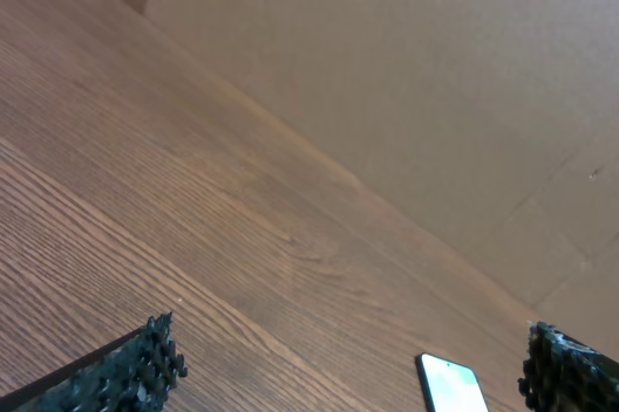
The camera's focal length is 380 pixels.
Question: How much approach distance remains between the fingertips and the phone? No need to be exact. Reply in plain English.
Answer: Roughly 0.17 m.

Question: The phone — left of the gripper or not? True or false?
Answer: false

